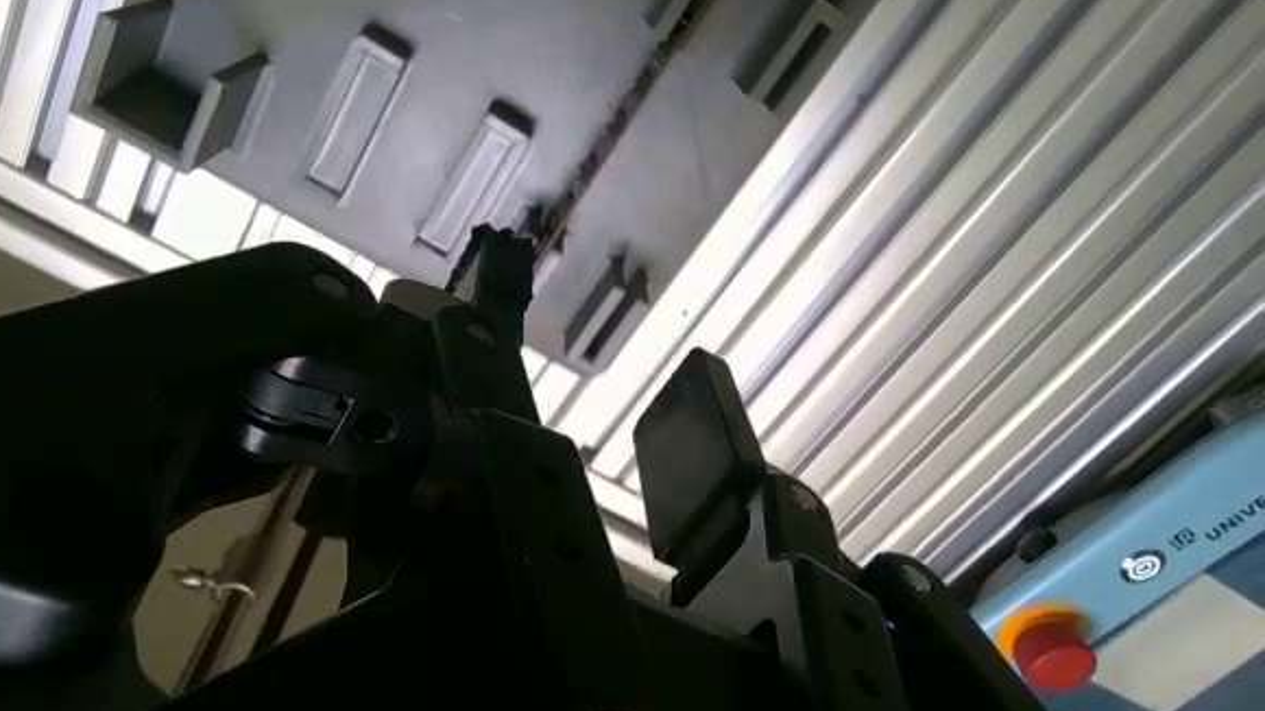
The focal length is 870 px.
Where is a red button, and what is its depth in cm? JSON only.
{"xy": [1054, 657], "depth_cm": 34.1}
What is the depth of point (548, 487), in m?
0.09
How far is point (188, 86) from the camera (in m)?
0.29
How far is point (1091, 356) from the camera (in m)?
0.34
